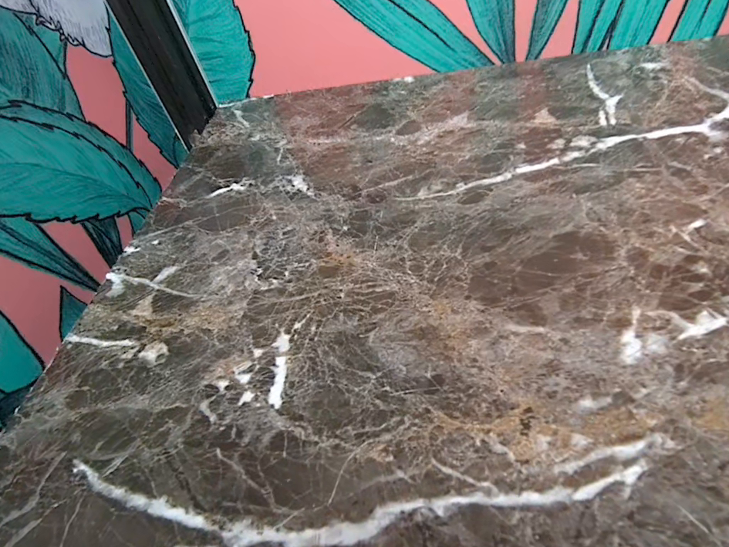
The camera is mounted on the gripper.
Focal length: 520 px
the spot at pixel (294, 163) z distance from camera (millimeters) ... 355
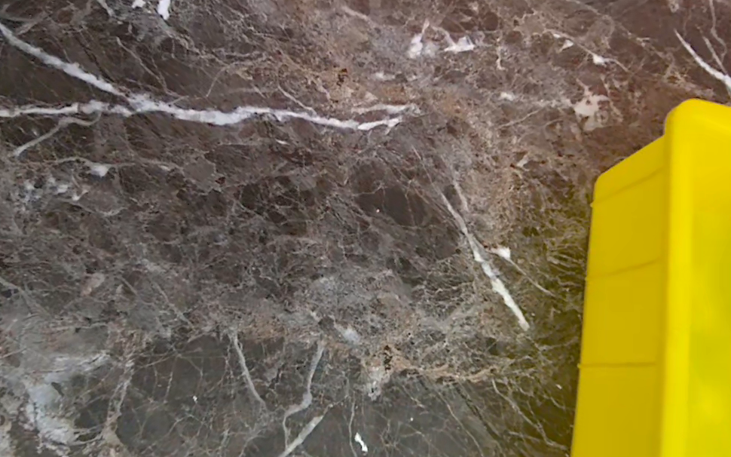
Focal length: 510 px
the spot at pixel (562, 71) z distance from camera (millimeters) ... 334
